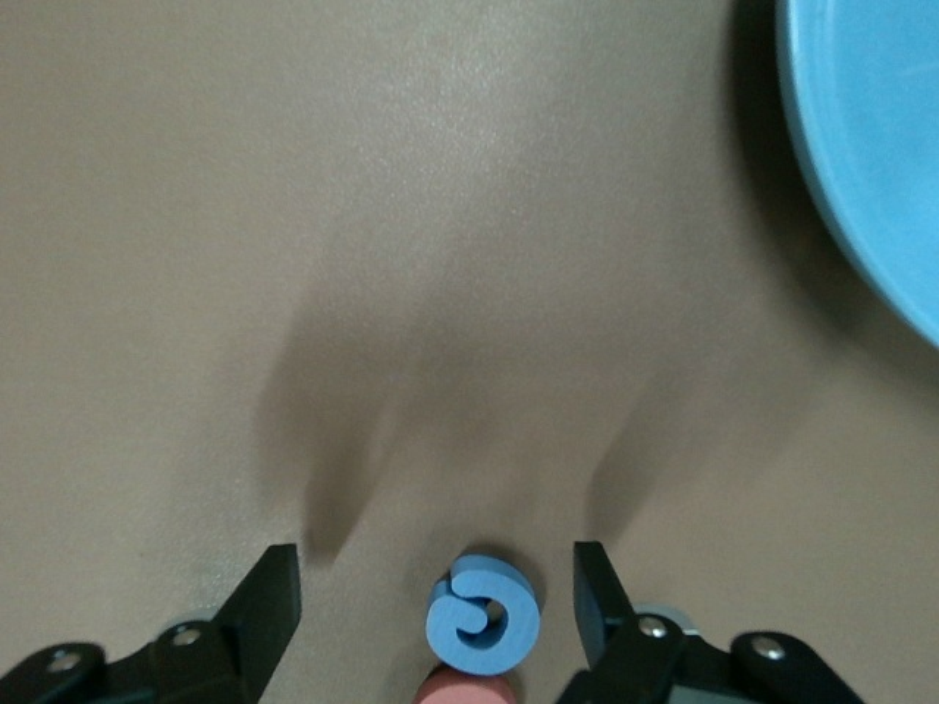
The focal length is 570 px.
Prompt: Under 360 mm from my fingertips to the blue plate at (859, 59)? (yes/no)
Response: yes

